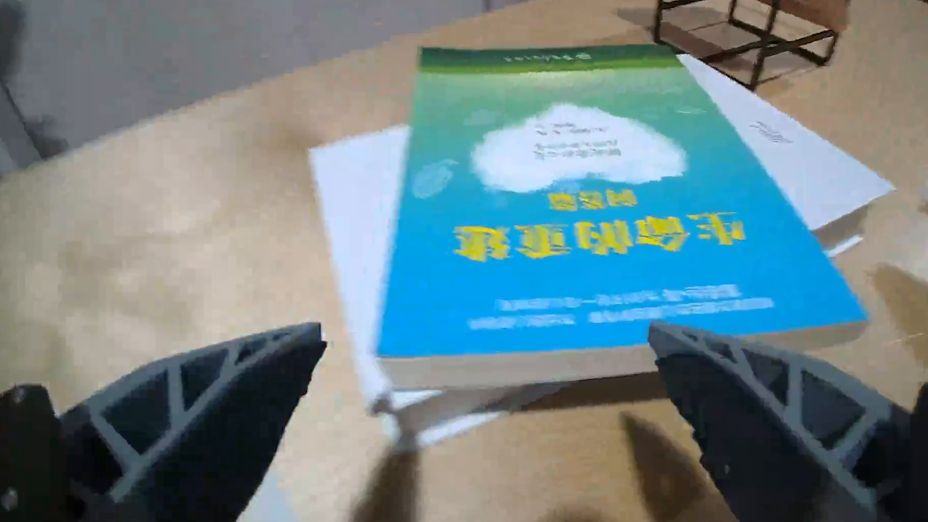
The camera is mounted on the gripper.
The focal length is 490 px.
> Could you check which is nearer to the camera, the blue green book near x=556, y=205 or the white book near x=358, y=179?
the blue green book
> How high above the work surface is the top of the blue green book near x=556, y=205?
~60 mm
